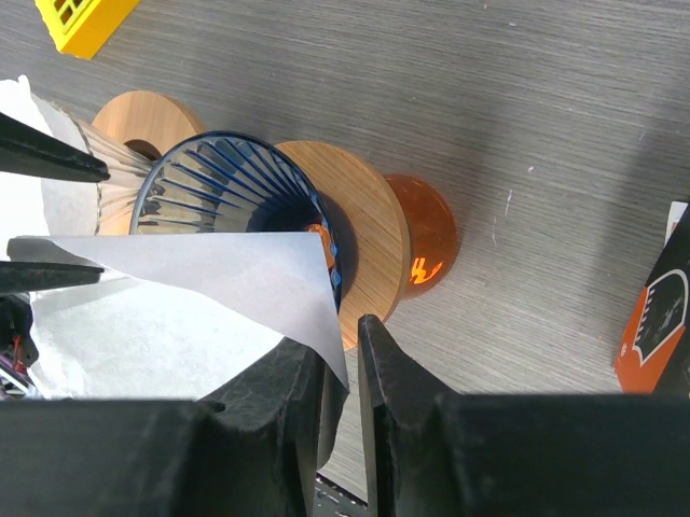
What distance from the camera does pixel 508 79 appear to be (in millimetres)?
298

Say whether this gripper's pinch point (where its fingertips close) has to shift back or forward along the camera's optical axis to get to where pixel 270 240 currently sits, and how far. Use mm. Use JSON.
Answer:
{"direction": "forward", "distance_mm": 20}

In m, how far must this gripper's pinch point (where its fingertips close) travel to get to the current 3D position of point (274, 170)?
0.062

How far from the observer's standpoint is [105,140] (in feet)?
0.873

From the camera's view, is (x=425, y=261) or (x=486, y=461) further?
(x=425, y=261)

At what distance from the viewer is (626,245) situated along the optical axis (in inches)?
11.05

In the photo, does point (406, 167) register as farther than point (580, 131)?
Yes

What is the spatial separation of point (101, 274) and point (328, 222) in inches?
3.29

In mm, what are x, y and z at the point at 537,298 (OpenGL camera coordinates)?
(127, -27, -306)

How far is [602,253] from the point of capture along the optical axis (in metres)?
0.287

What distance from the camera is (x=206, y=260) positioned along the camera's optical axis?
0.525 feet

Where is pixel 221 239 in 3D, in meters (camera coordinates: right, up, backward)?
(-0.044, 0.007, -0.168)

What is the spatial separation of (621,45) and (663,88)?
3.5cm

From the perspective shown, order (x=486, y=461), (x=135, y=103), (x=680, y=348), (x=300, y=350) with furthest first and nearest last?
(x=135, y=103) > (x=680, y=348) > (x=300, y=350) > (x=486, y=461)

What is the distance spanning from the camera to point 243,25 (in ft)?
1.235

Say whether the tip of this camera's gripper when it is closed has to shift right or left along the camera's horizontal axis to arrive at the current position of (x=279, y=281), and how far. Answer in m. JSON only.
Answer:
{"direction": "left", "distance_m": 0.019}

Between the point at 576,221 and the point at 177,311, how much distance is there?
0.246 meters

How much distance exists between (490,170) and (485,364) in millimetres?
134

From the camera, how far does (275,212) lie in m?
0.215

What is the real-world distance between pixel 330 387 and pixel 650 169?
9.97 inches

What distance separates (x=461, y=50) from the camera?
30.7 centimetres

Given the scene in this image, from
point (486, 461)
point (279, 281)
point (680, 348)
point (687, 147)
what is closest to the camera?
point (486, 461)

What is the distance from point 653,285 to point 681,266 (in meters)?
0.033

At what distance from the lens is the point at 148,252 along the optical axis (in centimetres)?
16.5

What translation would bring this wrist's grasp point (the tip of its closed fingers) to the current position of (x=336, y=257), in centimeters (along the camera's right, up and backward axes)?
(-0.1, 2.0, -0.4)

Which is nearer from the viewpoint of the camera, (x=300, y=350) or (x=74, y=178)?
(x=300, y=350)

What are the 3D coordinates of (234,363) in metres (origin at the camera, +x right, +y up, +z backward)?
(-0.035, -0.033, -0.148)
